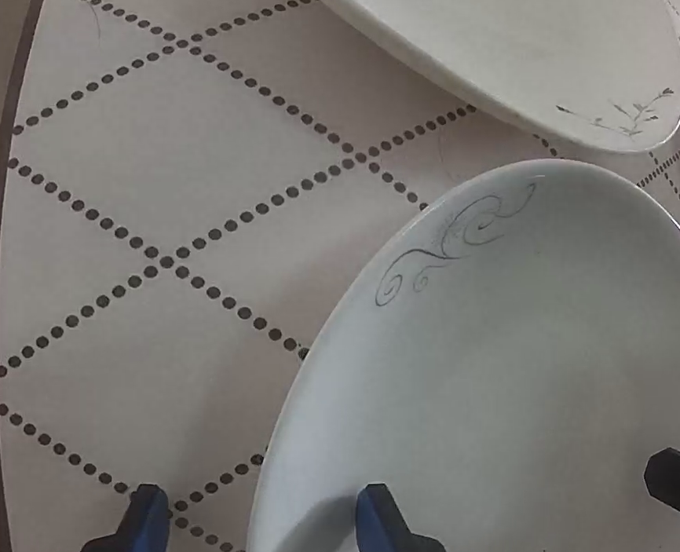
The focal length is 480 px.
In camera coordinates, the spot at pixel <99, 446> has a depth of 102 mm.
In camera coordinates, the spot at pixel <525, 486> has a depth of 139 mm.
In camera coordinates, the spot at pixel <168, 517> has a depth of 104 mm.
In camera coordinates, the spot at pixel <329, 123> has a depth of 133 mm.
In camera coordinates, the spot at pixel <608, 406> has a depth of 153 mm.
